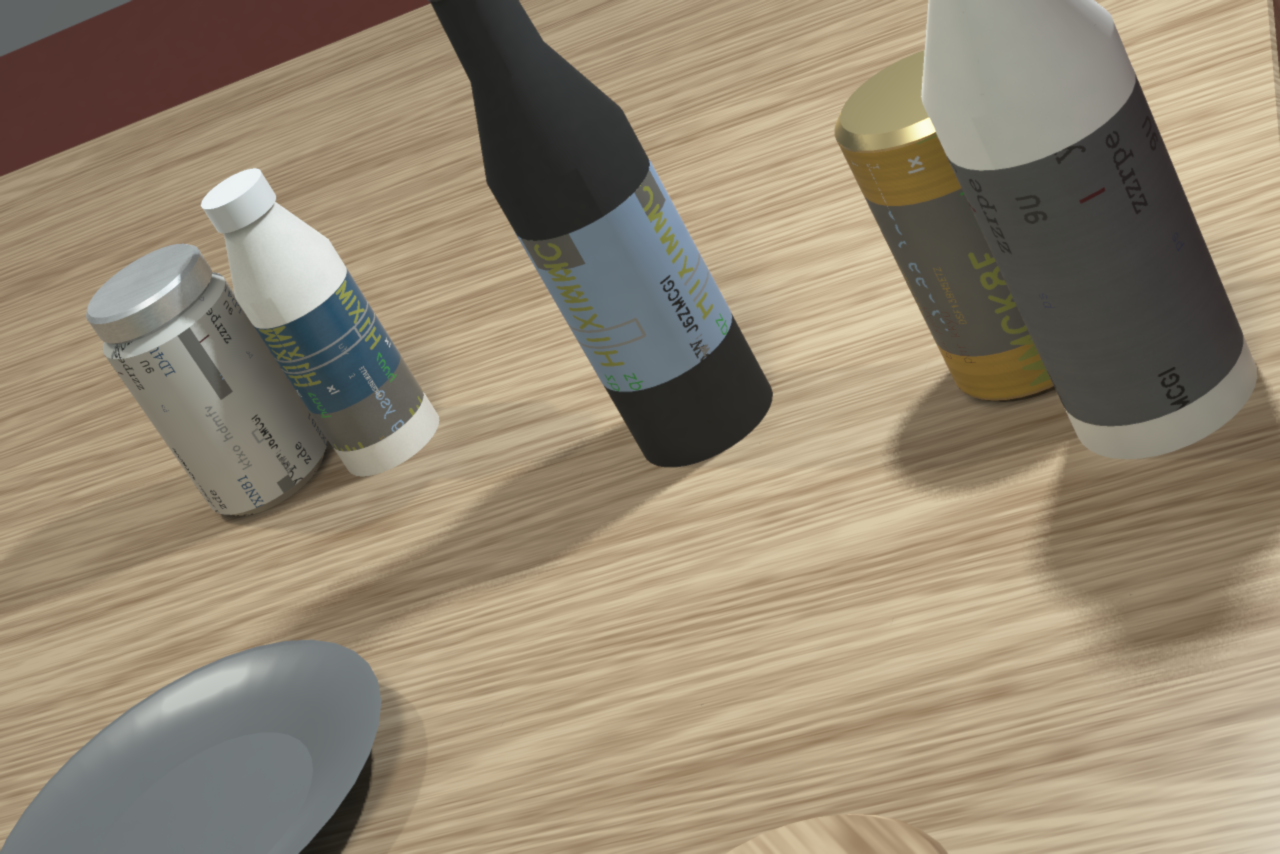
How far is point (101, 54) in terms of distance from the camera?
18.040 feet

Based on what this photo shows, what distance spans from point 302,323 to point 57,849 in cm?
25.4

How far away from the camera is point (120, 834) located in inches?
37.04

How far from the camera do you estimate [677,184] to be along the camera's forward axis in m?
1.20

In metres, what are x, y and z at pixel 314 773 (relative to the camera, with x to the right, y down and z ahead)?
(-0.123, 0.131, 0.910)

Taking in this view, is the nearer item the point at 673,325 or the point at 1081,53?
the point at 1081,53

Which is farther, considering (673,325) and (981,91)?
(673,325)

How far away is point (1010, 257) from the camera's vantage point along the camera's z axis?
80.8 cm

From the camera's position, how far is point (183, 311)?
1.07 metres

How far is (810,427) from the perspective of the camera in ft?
3.13

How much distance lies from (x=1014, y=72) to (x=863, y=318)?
25.3 cm

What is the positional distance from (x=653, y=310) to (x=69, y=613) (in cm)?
35.9

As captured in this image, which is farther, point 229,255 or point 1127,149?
point 229,255

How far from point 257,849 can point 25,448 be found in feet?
1.63

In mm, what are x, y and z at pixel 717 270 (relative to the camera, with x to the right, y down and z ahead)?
(36, -72, 1105)

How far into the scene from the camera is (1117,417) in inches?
32.63

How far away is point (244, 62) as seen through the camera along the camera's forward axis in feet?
16.16
